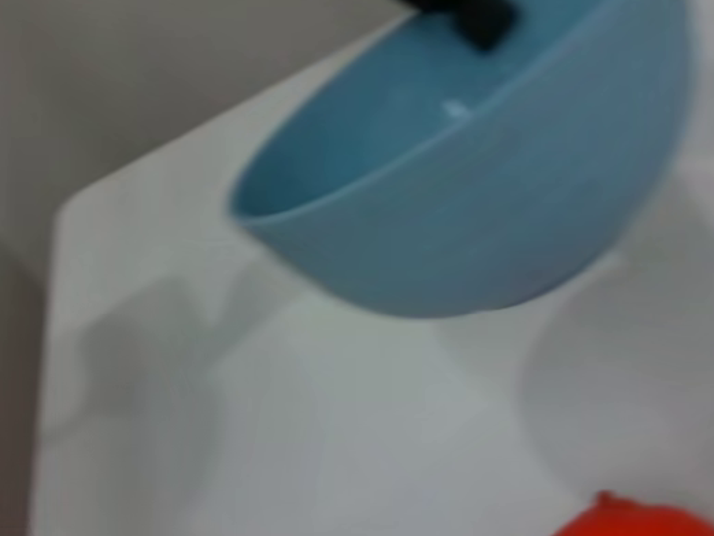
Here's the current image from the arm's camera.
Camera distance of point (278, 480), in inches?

15.4 inches

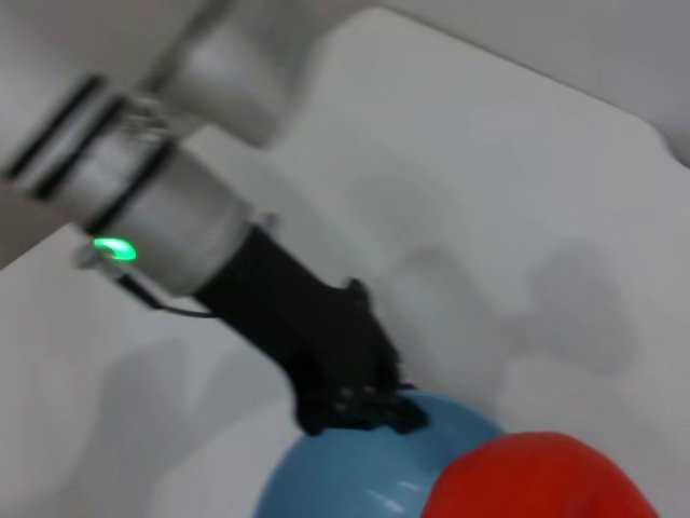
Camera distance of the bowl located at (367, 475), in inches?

15.6 inches

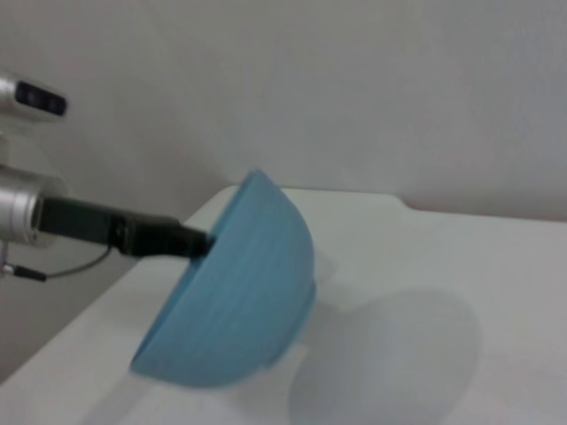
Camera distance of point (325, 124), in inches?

25.2 inches

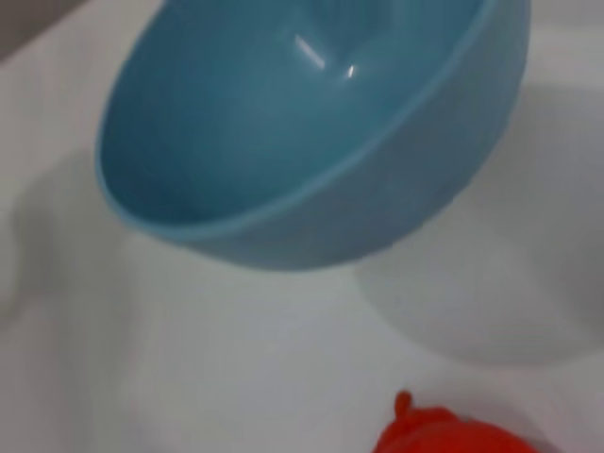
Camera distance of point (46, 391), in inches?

13.4 inches

